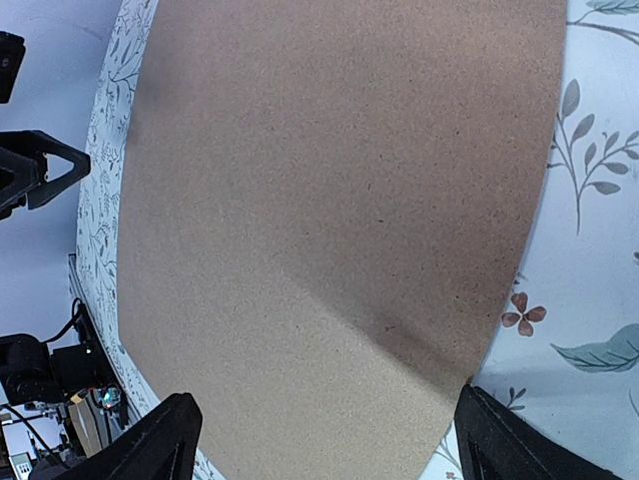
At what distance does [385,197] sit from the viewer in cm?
11.0

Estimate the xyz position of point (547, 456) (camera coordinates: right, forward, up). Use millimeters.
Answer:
(49, 52, -46)

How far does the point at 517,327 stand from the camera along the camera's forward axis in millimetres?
85

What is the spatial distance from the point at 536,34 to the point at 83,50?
528mm

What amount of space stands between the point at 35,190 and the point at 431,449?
0.310 m

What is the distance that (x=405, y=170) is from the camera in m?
0.105

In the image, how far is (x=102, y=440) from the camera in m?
0.472

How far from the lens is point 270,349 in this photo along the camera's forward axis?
150 millimetres

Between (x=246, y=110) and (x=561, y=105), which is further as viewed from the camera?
(x=246, y=110)

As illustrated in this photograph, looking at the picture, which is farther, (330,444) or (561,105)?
(330,444)

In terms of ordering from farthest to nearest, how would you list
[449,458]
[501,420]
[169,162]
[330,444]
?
[169,162] → [330,444] → [449,458] → [501,420]

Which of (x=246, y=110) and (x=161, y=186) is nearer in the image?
(x=246, y=110)

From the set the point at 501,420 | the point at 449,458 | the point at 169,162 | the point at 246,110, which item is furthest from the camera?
the point at 169,162

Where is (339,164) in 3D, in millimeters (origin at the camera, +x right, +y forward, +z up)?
(7, 121, 27)

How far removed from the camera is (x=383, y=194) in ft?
0.363

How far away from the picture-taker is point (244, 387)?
0.167 metres

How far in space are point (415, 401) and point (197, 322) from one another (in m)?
0.136

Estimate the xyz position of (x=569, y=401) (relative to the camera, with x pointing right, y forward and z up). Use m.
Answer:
(0.073, 0.073, -0.047)

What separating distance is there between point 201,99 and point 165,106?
5.2cm

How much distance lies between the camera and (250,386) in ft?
0.535

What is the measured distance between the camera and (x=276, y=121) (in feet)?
0.459

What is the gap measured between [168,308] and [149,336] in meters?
0.055

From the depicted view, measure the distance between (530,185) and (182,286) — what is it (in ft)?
0.629
